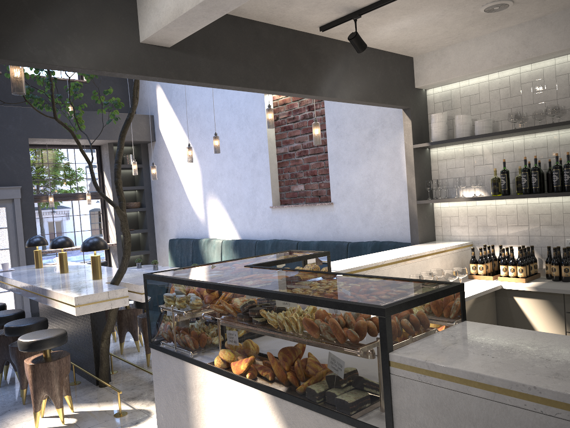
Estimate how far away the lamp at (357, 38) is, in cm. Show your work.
Edge pixels: (353, 19), (365, 49)
Actual size ~ 23.9 cm
Size in pixels = sqrt((365 - 353)**2 + (49 - 19)**2) = 32 px
Focal length ~ 490 px
Depth = focal length * actual size / size in pixels = 490 * 23.9 / 32 = 366.0 cm
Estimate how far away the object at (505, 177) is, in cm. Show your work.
Edge pixels: (503, 159), (506, 195)
Actual size ~ 32.0 cm
Size in pixels = sqrt((506 - 503)**2 + (195 - 159)**2) = 36 px
Depth = focal length * actual size / size in pixels = 490 * 32.0 / 36 = 435.6 cm
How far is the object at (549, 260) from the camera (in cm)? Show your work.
Edge pixels: (548, 246), (548, 279)
Actual size ~ 28.3 cm
Size in pixels = 279 - 246 = 33 px
Depth = focal length * actual size / size in pixels = 490 * 28.3 / 33 = 420.2 cm
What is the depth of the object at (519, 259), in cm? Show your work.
Edge pixels: (519, 246), (520, 277)
Actual size ~ 27.0 cm
Size in pixels = sqrt((520 - 519)**2 + (277 - 246)**2) = 31 px
Depth = focal length * actual size / size in pixels = 490 * 27.0 / 31 = 426.8 cm
